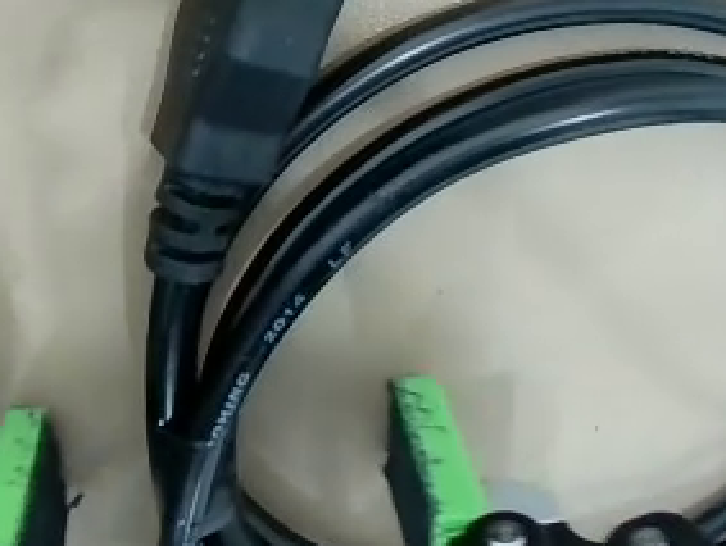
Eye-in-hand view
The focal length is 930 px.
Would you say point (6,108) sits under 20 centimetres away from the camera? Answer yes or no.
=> Yes.
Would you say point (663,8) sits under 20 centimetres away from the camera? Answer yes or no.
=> Yes.
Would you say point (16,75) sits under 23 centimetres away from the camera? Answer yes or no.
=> Yes.
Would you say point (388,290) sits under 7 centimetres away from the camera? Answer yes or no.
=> No.
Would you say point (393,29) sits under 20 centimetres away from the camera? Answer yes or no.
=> Yes.
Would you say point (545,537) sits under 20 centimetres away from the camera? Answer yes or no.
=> Yes.
